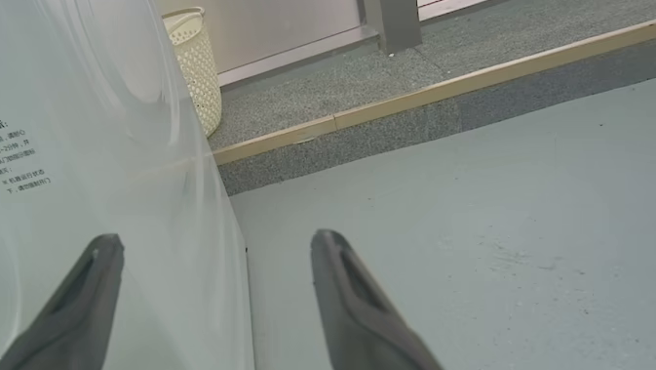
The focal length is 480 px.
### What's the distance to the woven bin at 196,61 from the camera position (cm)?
Roughly 91.6 centimetres.

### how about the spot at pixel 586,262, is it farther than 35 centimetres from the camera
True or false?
true

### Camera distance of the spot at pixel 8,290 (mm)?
The depth is 316 millimetres.

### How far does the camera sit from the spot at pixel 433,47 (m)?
Roughly 1.129 metres.

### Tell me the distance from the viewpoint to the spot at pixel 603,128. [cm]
It's roughly 95.8 centimetres from the lens.

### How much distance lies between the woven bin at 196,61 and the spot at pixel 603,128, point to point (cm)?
That's roughly 74.4 centimetres.

